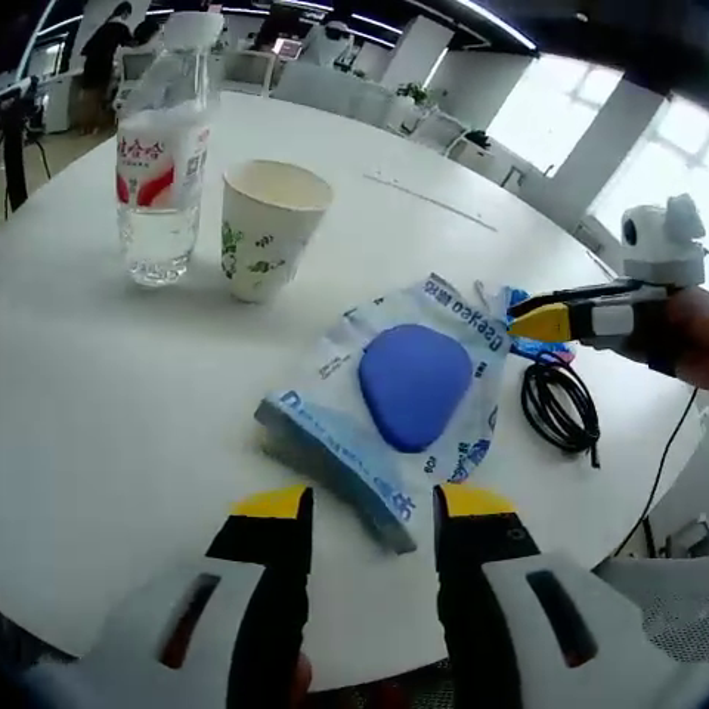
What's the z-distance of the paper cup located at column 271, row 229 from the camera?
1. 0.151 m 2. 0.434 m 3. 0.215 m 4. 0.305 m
1.
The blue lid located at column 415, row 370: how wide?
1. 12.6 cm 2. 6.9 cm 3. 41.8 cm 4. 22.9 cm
2.
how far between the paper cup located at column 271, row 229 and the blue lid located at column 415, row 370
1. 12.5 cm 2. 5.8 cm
1.
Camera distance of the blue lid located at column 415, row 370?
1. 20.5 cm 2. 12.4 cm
1.
